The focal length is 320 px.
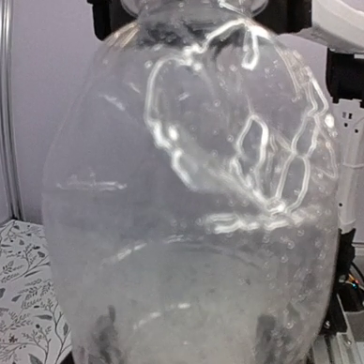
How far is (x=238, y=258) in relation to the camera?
55mm

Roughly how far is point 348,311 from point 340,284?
0.058m

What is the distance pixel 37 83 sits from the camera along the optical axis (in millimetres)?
733

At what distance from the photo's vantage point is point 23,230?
735mm

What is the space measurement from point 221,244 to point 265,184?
13 millimetres

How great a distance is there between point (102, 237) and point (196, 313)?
0.022m

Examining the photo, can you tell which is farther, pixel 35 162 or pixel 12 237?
pixel 35 162

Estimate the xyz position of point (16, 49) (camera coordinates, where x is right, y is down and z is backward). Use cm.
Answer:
(-43.9, -34.6, -71.8)

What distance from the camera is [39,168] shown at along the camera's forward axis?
0.803 metres

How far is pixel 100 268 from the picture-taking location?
2.20 inches

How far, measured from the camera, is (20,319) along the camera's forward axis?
439 millimetres

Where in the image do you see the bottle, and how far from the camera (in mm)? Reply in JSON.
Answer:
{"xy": [188, 182], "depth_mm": 55}

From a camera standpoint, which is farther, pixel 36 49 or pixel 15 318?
pixel 36 49

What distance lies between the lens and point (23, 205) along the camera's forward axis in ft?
2.792

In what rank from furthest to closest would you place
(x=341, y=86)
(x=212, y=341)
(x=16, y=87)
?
(x=16, y=87)
(x=341, y=86)
(x=212, y=341)

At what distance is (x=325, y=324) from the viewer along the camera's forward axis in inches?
16.86

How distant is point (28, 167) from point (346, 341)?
0.832 metres

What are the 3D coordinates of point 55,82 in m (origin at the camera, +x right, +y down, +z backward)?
(-0.312, -0.244, -0.721)
